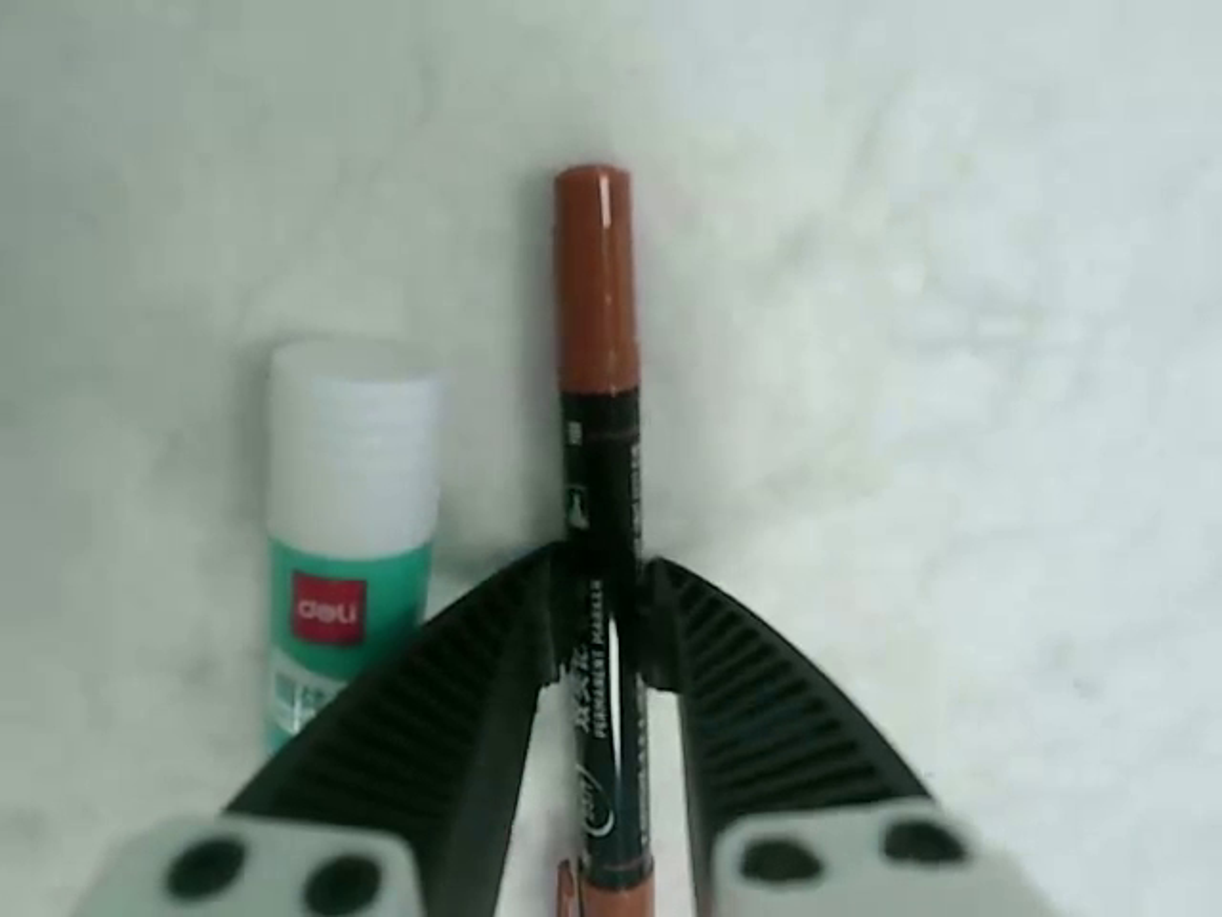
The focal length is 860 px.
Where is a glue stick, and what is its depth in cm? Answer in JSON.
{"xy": [348, 518], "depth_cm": 11.2}
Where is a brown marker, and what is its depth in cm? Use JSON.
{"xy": [596, 383], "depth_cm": 12.0}
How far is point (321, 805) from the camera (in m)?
0.087
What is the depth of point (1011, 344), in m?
0.127
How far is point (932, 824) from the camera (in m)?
0.079
